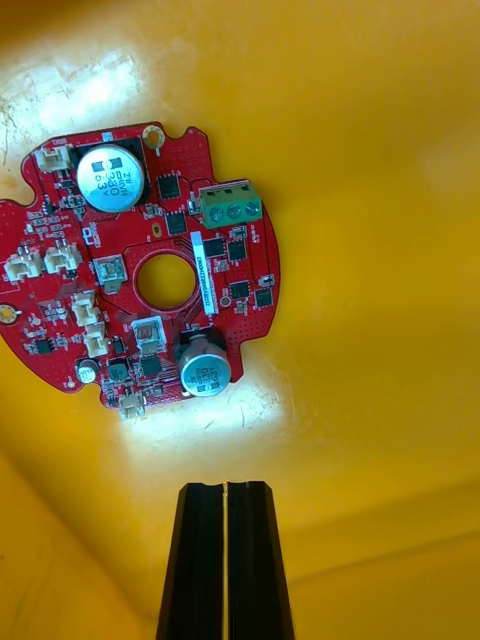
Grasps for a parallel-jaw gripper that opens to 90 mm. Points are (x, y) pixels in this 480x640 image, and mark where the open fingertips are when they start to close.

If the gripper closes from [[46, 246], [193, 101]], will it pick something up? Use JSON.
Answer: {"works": true}

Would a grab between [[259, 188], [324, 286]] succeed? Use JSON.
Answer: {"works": false, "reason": "misses"}

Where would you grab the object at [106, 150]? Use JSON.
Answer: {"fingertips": [[61, 114], [164, 230]]}

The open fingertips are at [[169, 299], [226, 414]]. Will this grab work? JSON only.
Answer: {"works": true}

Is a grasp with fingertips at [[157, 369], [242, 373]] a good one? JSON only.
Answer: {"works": true}

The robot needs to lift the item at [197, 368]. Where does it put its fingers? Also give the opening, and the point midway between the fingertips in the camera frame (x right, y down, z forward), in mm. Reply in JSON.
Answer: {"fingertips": [[145, 368], [256, 351]], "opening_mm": 39, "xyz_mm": [-10, 17, 135]}

